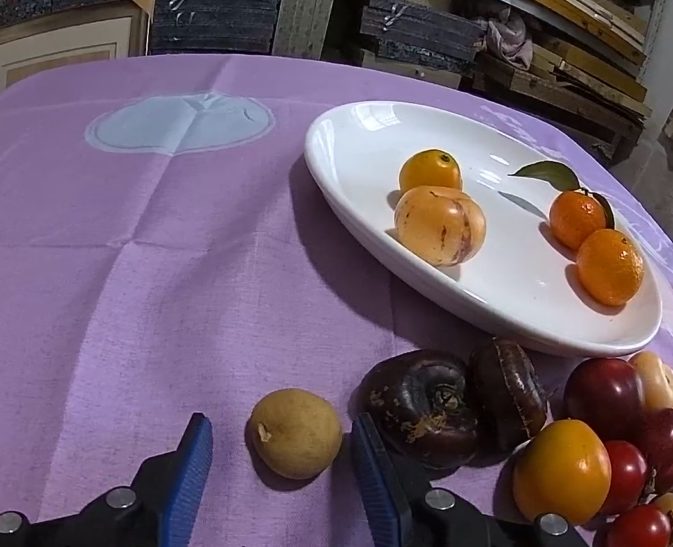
distance from the purple tablecloth at x=38, y=285 to the small tan round fruit at x=296, y=432 is roughly 14.1 cm
Of the small tan round fruit at x=296, y=432 and the white oval plate at x=346, y=156, the one with the larger depth is the white oval plate.
Seen from the camera, the purple tablecloth at x=38, y=285 lies at a depth of 14.6 cm.
In this photo, of the spot at x=221, y=471 and the spot at x=440, y=275, the one closer to the camera is the spot at x=221, y=471.
The camera sees the spot at x=173, y=226 at a depth of 19.4 cm.
Looking at the spot at x=389, y=362 and the spot at x=471, y=208, the camera sits closer to the spot at x=389, y=362.
